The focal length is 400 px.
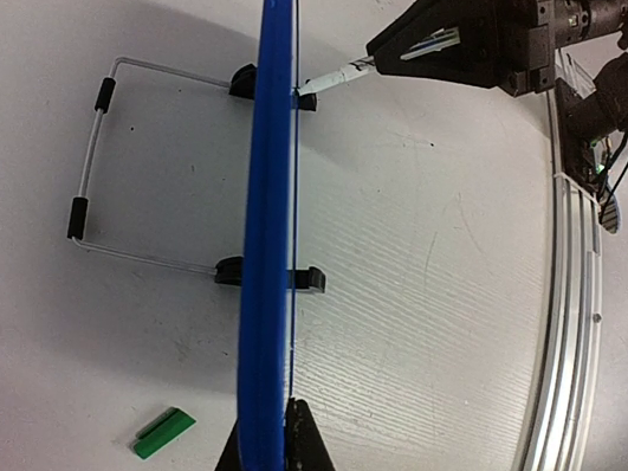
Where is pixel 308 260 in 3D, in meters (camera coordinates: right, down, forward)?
(-0.004, 0.018, 0.293)

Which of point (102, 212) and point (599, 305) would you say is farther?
point (599, 305)

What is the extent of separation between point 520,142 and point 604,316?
0.241 m

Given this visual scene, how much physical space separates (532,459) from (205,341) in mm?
320

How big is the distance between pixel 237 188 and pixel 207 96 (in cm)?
8.6

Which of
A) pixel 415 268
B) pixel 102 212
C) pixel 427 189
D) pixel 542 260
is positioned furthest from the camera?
pixel 542 260

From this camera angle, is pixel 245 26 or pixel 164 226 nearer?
pixel 164 226

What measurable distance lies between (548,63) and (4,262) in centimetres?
36.4

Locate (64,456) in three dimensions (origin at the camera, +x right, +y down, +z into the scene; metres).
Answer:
(-0.149, 0.140, 0.189)

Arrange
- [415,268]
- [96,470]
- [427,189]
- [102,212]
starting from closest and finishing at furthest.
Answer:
[96,470]
[102,212]
[415,268]
[427,189]

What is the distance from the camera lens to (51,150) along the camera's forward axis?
24.3 cm

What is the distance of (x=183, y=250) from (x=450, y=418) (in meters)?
0.246

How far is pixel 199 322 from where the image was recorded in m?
0.250

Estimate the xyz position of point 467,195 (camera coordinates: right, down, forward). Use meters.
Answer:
(0.153, -0.037, 0.379)

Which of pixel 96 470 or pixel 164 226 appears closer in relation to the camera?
pixel 96 470

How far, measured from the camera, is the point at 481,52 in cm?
21.5

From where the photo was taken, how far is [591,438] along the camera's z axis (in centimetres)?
33.7

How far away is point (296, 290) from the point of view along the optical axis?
0.270 meters

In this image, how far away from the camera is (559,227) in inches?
16.60

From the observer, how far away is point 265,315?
2.10 inches

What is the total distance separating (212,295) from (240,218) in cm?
6.0

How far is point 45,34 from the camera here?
266mm

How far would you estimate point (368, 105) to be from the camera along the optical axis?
14.47 inches
